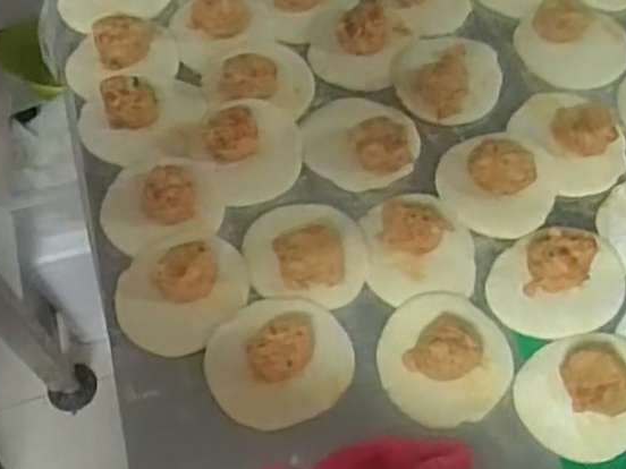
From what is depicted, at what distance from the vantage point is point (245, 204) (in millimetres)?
628

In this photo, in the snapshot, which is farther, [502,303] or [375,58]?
[375,58]

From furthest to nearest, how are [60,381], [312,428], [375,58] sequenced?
1. [60,381]
2. [375,58]
3. [312,428]

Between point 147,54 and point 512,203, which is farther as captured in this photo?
point 147,54

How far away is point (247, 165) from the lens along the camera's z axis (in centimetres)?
64.2

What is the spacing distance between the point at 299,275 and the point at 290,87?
17.5 cm

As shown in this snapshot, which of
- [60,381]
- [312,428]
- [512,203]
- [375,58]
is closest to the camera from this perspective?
[312,428]

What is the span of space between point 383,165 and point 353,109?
6.0 cm

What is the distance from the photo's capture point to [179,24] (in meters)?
0.70

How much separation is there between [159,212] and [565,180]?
0.29 m

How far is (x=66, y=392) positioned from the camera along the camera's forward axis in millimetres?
1320

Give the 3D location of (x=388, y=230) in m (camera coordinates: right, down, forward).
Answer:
(0.052, -0.003, 0.571)

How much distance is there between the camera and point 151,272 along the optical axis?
569mm

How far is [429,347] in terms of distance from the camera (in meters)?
0.53

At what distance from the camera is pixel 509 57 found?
664mm

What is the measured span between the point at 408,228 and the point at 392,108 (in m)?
0.12

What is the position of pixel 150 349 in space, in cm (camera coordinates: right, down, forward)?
(-11.1, 7.8, 56.9)

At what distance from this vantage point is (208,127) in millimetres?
614

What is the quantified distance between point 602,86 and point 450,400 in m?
0.28

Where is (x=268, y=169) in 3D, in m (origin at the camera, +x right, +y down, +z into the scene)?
(-0.035, -0.050, 0.644)

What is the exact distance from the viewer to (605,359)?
0.51 meters

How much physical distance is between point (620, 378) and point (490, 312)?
0.10 meters

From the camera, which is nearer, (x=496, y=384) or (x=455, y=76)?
(x=496, y=384)
